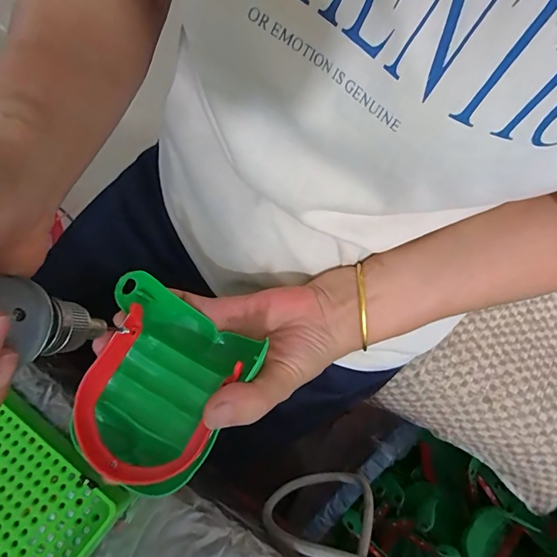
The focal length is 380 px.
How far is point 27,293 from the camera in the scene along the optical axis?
0.463 ft

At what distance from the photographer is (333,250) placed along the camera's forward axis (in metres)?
0.280

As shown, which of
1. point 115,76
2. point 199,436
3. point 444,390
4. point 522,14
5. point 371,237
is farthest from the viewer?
point 444,390

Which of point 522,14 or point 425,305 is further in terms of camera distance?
point 425,305

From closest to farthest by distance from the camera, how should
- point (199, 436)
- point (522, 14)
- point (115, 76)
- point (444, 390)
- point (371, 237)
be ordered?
point (522, 14) < point (199, 436) < point (115, 76) < point (371, 237) < point (444, 390)

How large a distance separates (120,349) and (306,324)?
0.111 metres

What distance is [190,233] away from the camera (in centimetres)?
34.3

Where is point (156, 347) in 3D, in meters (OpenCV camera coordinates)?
(-0.073, 0.041, 0.235)

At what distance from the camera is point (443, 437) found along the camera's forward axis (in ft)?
1.482

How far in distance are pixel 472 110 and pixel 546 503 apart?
472 mm

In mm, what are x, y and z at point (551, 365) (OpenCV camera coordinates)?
(313, 100, 427)

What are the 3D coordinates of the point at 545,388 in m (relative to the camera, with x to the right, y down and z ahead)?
(0.294, 0.122, 0.411)

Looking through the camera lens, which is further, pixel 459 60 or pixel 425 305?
pixel 425 305

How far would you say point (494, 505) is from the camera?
18.65 inches

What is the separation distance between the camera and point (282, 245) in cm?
28.1

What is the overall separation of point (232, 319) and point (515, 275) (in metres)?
0.197

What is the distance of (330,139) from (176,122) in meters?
0.157

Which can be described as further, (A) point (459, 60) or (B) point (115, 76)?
(B) point (115, 76)

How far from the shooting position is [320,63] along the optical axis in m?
0.172

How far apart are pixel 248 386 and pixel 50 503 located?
149 mm

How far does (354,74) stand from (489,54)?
0.054 metres

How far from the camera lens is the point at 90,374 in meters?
0.213

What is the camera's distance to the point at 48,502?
0.240 meters
